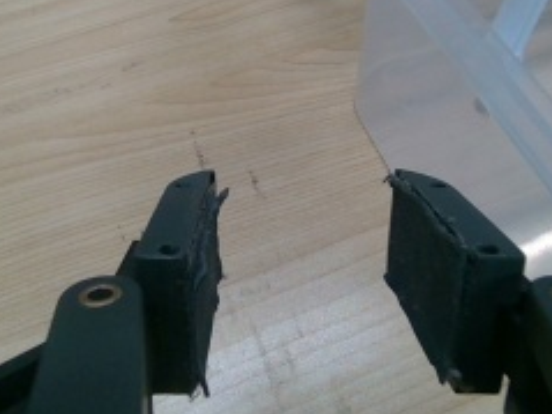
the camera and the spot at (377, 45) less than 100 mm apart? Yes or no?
no
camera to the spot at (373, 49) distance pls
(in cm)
20.8 cm
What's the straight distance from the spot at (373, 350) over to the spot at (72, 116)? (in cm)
18.2 cm
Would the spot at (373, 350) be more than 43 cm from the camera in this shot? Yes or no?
no
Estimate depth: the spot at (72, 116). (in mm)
250 mm
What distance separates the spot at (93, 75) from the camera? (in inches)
10.3 in
